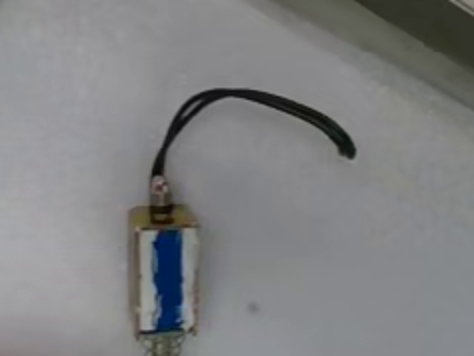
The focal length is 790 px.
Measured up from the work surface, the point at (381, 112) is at 0.000 meters.
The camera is 0.194 meters above the work surface.
